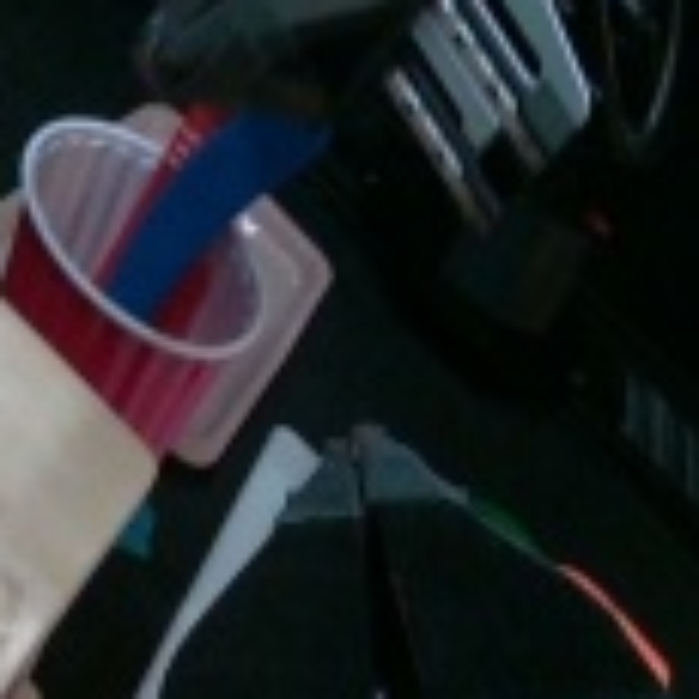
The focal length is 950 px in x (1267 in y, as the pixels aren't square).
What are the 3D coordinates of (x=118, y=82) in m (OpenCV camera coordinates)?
(-0.143, -0.124, 0.581)

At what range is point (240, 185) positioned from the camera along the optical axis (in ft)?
1.089

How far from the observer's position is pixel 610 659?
82mm

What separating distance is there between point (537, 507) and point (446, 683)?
494 mm

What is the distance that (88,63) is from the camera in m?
0.574

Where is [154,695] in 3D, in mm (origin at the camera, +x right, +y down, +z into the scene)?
(-17, 22, 81)

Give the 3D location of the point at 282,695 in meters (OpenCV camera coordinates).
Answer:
(-0.006, 0.022, 0.081)

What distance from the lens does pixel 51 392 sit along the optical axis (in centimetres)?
25.4

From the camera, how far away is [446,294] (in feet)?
2.006

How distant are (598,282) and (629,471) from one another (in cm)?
17.4

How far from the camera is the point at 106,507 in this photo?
0.243 metres

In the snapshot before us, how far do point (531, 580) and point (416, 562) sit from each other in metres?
0.013

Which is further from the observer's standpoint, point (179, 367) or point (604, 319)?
point (604, 319)

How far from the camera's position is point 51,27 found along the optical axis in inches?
22.66

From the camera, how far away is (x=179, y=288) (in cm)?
35.0

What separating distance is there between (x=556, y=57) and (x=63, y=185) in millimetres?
178

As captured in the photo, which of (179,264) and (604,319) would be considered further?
(604,319)

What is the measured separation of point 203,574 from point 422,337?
244mm

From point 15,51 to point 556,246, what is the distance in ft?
1.112

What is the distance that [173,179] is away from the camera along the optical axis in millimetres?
340
